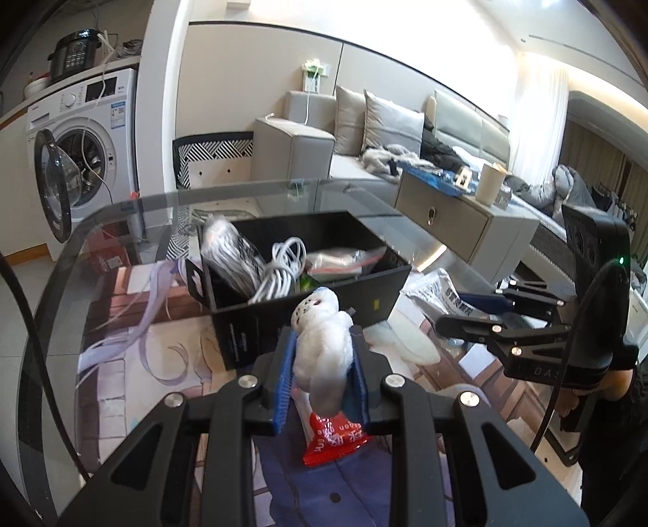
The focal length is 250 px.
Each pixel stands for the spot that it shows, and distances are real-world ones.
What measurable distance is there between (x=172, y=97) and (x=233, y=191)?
1016 mm

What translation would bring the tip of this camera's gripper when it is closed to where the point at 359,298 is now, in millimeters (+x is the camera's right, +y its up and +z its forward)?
(31, 11, 79)

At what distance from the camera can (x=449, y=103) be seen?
164.9 centimetres

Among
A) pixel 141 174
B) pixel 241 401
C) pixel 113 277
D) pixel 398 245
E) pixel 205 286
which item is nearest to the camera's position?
pixel 241 401

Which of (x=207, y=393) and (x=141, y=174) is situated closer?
(x=207, y=393)

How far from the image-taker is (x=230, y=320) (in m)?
0.153

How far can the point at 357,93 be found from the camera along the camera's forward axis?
1.264 m

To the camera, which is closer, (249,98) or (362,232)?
(362,232)

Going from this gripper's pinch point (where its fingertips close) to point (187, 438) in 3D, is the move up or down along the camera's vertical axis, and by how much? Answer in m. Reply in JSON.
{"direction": "down", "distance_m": 0.018}

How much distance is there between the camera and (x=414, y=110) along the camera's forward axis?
1.702 metres

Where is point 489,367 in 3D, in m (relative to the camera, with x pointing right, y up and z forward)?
(0.192, -0.113, 0.222)

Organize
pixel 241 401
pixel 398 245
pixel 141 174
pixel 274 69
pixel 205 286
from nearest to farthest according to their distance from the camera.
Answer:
pixel 241 401 < pixel 205 286 < pixel 398 245 < pixel 141 174 < pixel 274 69

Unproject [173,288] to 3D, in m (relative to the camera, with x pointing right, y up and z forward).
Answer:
(-0.170, -0.022, 0.247)

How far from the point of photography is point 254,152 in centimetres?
142.2

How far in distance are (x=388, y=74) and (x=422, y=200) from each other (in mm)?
1396

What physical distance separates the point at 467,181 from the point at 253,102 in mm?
1320

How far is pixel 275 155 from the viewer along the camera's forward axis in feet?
3.401

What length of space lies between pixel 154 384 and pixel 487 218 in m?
0.832

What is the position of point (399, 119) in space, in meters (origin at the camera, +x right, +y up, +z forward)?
(0.474, 0.918, 1.268)

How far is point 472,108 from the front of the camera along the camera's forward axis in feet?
6.290

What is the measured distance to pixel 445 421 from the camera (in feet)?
0.208

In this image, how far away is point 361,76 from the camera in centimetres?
139.2

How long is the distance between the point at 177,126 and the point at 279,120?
0.650 m

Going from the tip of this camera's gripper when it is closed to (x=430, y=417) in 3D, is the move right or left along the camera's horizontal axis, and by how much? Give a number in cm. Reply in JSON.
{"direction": "right", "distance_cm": 3.2}

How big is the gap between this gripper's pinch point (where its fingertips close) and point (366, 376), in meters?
0.051

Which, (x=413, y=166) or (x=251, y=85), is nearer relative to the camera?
(x=413, y=166)

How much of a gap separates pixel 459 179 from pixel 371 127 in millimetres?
759
